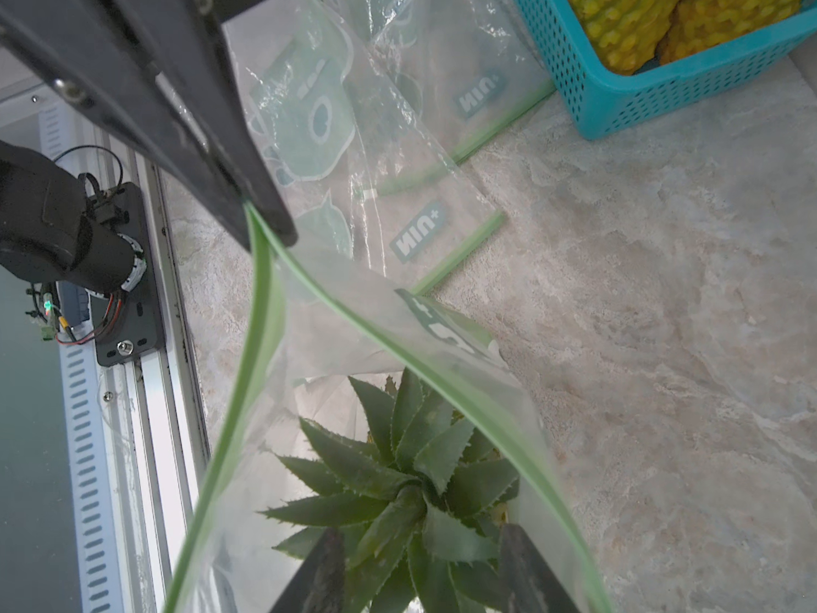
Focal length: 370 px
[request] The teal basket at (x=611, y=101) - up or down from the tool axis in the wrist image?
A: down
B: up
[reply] B
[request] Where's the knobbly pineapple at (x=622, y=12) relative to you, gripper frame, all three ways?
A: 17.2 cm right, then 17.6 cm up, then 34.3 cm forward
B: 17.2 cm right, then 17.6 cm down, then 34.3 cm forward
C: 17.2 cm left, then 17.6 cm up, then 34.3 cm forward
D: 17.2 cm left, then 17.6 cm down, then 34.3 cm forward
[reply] A
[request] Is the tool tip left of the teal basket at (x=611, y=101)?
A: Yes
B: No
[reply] A
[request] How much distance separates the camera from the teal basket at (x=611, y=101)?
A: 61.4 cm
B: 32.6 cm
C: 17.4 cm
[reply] B
